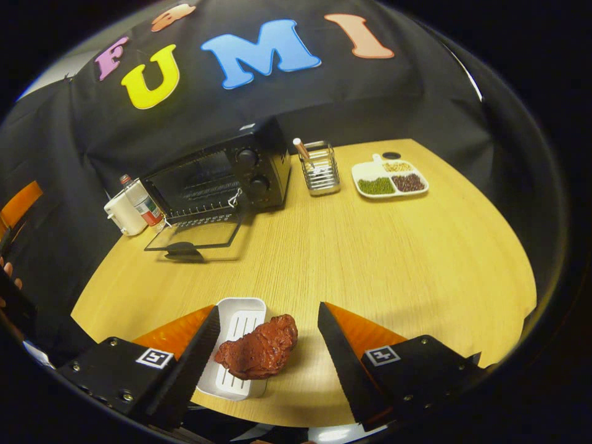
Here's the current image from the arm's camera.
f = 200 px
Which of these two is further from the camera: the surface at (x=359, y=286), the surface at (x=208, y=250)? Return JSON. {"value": "surface at (x=208, y=250)"}
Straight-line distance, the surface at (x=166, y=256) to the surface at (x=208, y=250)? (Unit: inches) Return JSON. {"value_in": 4.3}
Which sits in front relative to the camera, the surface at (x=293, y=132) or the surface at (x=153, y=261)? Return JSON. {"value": "surface at (x=153, y=261)"}
